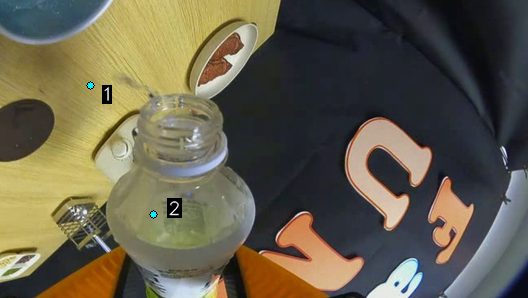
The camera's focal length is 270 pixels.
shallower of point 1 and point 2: Point 2.
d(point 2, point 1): 233 mm.
